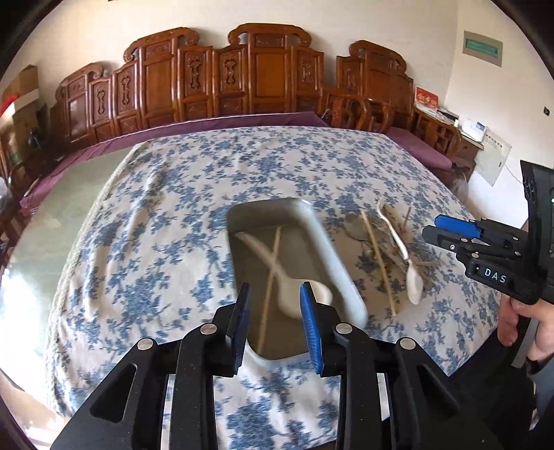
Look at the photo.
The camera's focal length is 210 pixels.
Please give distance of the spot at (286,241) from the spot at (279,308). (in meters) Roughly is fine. Close to 0.11m.
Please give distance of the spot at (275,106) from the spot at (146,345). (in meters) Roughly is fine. Close to 1.40m.
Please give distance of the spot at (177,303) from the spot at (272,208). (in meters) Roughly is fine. Close to 0.19m.
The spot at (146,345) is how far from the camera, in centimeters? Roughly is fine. Looks like 6cm.
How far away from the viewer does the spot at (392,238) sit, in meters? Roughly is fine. Close to 0.34m.
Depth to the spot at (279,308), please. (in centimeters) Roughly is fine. Approximately 25cm.
